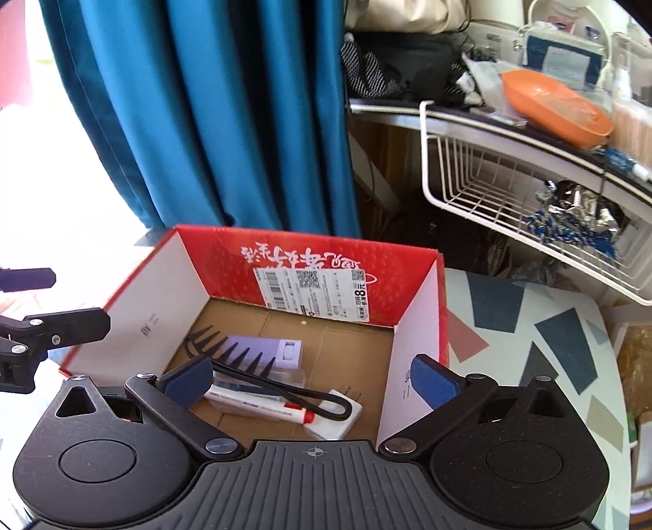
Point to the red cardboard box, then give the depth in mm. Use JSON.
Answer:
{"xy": [310, 255], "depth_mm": 310}

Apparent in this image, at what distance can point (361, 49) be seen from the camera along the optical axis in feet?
0.82

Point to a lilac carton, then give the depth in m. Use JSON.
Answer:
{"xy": [271, 351], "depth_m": 0.321}

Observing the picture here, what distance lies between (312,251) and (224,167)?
22.1 cm

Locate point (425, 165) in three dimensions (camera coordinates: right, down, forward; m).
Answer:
(0.123, -0.130, 0.296)

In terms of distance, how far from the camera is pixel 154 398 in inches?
2.82

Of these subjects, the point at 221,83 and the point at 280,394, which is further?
the point at 221,83

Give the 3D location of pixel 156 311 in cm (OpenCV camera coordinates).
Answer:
(-17.6, 3.0, 31.1)

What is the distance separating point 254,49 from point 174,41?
0.344 feet

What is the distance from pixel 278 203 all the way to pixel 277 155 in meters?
0.08

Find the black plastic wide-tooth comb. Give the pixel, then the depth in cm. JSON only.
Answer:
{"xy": [261, 377], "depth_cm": 27.0}

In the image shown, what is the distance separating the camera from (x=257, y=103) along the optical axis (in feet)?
1.08

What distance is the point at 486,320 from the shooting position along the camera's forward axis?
1.181 feet

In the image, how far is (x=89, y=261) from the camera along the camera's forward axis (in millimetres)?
539

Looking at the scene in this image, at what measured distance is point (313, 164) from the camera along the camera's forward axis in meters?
0.38

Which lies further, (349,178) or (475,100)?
(349,178)

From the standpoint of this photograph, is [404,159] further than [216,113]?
Yes

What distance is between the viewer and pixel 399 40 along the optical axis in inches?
11.59

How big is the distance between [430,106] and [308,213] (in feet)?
0.81

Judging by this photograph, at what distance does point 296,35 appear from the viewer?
253mm
